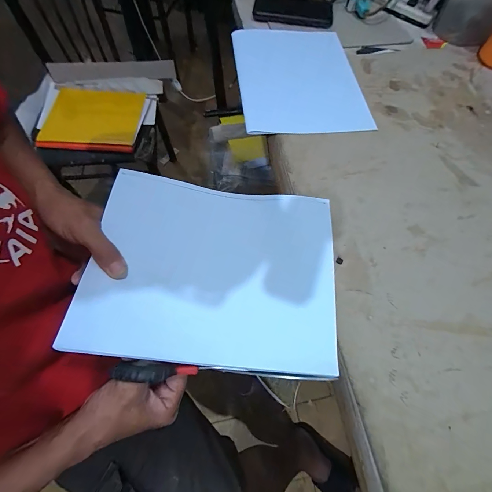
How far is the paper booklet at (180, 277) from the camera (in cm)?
31.3
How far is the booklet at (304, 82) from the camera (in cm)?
48.9
